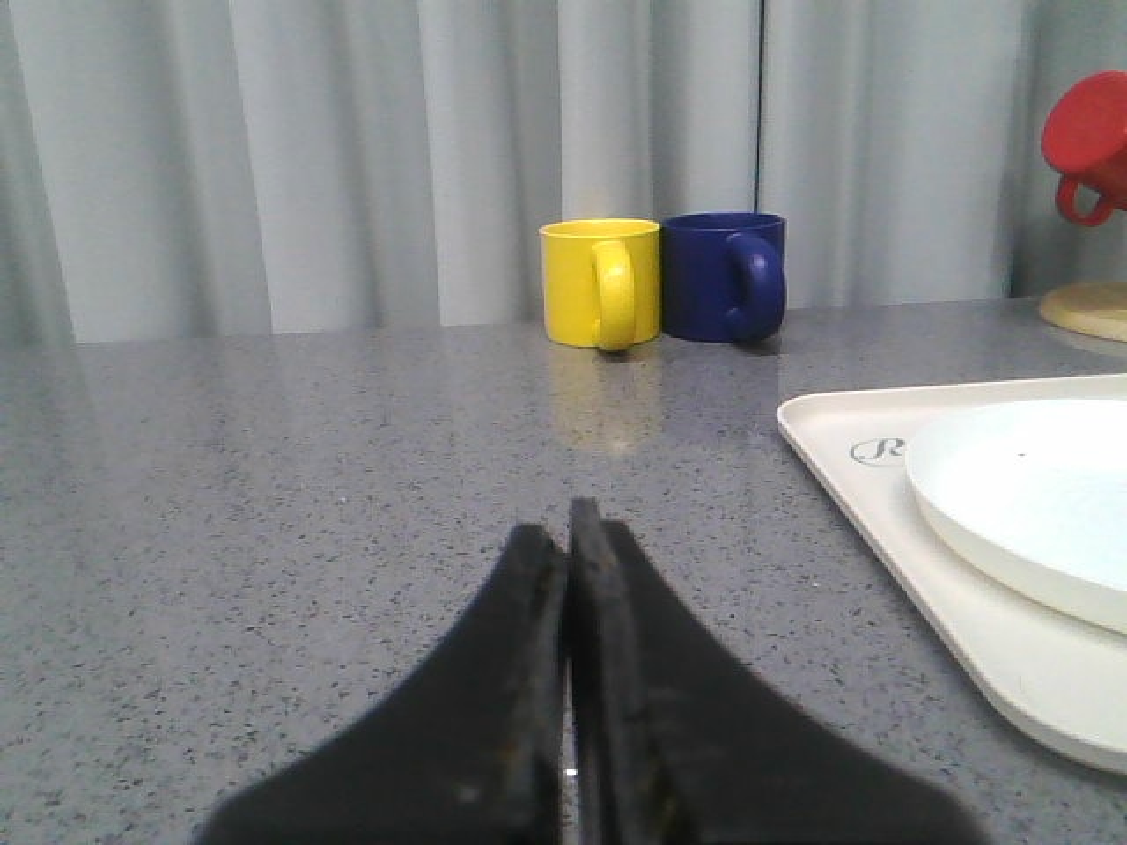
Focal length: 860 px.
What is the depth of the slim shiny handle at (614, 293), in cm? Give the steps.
Actual size ≈ 7.3 cm
Edge pixels: (613, 241), (616, 349)
Size in pixels = √((616 - 613)² + (349 - 241)²) = 108 px
Depth = focal length · actual size / size in pixels = 860 · 7.3 / 108 = 58.1 cm
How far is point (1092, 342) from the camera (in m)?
0.57
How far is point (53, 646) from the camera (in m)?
0.30
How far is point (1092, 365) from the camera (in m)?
0.53
